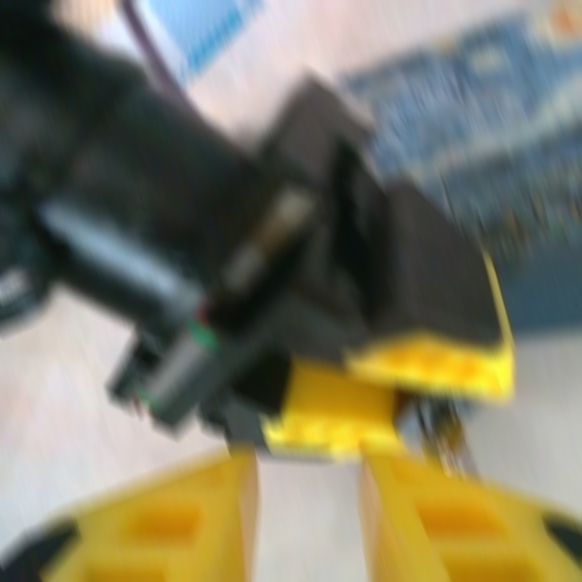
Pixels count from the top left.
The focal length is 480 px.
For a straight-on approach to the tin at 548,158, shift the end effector 8.7cm to the right and 4.1cm up.
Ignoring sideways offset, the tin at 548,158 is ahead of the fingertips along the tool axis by 10.6cm.
